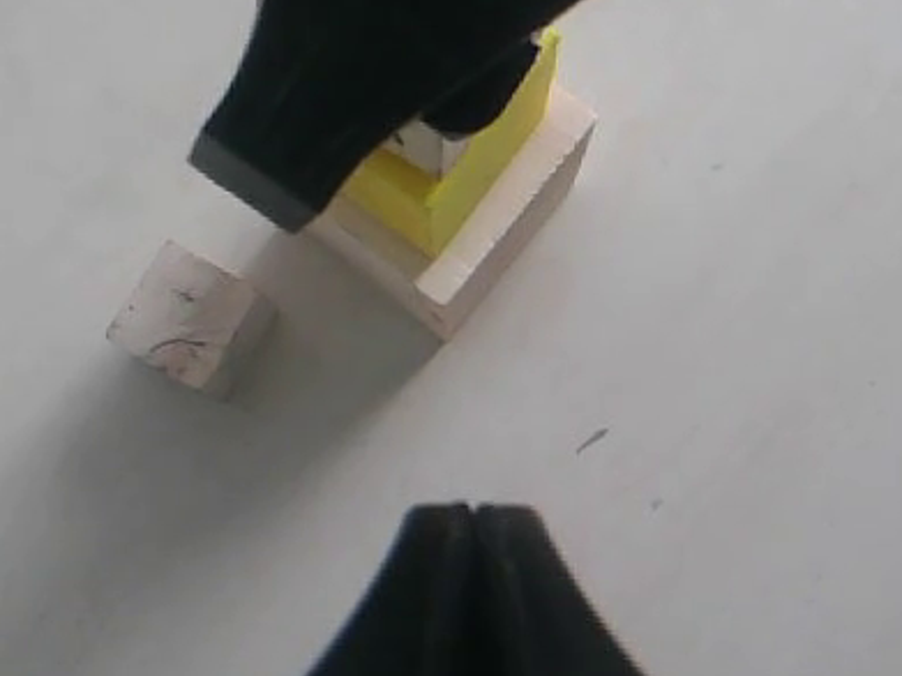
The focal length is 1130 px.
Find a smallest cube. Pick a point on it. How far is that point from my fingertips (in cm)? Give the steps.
Where the fingertips would meet: at (486, 590), depth ≈ 12.0 cm
Smallest cube: at (194, 321), depth ≈ 38.5 cm
Forward = object depth - fingertip depth = 38.5 - 12.0 = 26.5 cm
Right of the fingertips ≈ -9.5 cm
Down from the fingertips ≈ -2.0 cm
Straight-line distance = √(forward² + right² + down²) = √(26.5² + (-9.5)² + (-2.0)²) = 28.2 cm
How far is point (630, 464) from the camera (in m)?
0.416
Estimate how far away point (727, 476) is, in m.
0.416
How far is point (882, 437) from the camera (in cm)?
41.9
